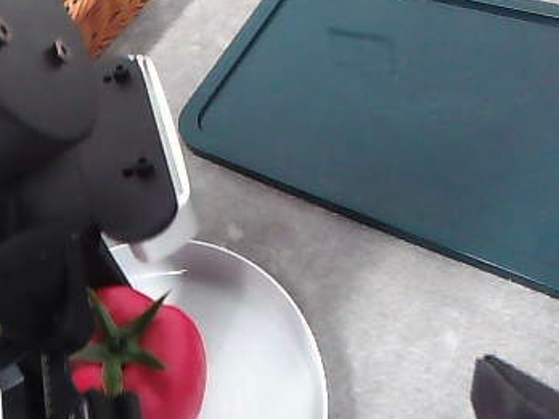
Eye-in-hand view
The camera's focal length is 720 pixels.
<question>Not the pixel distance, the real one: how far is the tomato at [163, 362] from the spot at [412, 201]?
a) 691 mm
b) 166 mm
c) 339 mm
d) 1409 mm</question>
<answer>b) 166 mm</answer>
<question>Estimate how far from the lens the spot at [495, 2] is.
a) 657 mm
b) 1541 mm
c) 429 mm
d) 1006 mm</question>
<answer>c) 429 mm</answer>
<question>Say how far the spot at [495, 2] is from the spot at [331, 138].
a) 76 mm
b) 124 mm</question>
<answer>b) 124 mm</answer>
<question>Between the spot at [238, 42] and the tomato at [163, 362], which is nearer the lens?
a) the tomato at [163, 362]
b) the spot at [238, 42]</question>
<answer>a) the tomato at [163, 362]</answer>
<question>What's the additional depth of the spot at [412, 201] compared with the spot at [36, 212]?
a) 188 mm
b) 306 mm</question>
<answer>a) 188 mm</answer>
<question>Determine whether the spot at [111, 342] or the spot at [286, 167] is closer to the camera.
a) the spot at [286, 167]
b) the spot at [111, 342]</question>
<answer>b) the spot at [111, 342]</answer>
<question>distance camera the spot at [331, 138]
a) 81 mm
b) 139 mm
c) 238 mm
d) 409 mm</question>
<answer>d) 409 mm</answer>
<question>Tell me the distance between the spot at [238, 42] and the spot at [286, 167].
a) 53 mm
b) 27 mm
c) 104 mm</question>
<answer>c) 104 mm</answer>
